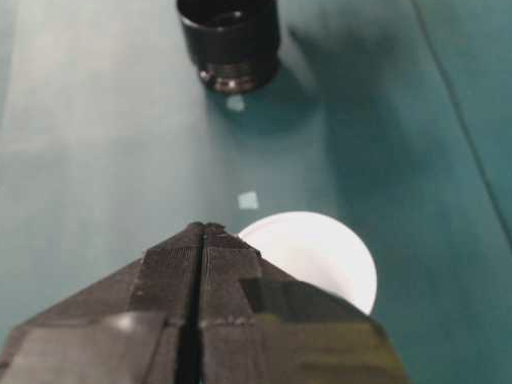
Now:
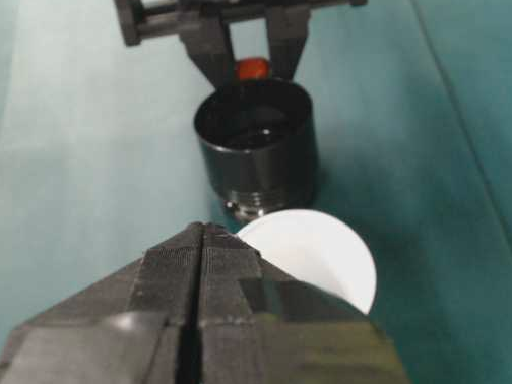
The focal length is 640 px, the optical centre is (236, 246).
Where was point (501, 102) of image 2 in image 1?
[501, 101]
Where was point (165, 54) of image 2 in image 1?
[162, 54]
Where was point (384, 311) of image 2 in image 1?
[385, 311]
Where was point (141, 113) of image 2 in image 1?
[141, 113]
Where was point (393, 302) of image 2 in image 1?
[393, 302]
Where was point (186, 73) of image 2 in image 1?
[185, 73]
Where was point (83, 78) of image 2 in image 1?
[83, 78]
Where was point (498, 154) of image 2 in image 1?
[498, 154]
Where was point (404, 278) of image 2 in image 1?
[404, 279]
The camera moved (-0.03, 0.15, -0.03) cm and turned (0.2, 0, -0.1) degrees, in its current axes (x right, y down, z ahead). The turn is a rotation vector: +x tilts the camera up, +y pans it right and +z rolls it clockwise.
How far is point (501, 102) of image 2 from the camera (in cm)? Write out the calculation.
In image 1: (501, 101)
Lens distortion: small
Corrected for the turn = (501, 101) rotated by (-0.2, 0, 0.1) degrees = (501, 104)
Shift in y = 104 - 102 = 2 px, too small to triangulate
Depth by eye ~ 44.4 cm
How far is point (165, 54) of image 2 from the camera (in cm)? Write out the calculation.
In image 1: (162, 54)
Lens distortion: small
Corrected for the turn = (162, 54) rotated by (-0.2, 0, 0.1) degrees = (162, 56)
Shift in x = 162 - 165 = -3 px, too small to triangulate
Depth by eye ~ 52.7 cm
